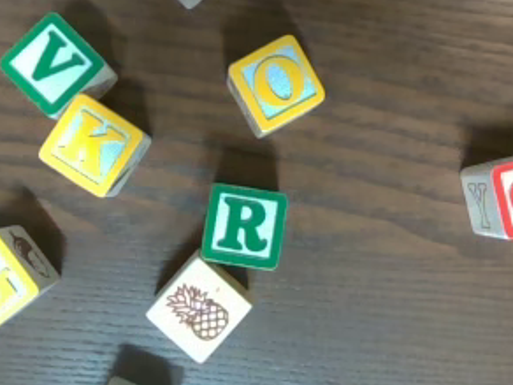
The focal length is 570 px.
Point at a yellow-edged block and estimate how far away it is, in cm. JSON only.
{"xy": [276, 88], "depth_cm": 22.4}
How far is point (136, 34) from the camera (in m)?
0.251
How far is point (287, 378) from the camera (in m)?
0.250
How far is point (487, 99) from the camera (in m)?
0.260
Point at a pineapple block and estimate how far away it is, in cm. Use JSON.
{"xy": [199, 312], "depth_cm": 21.8}
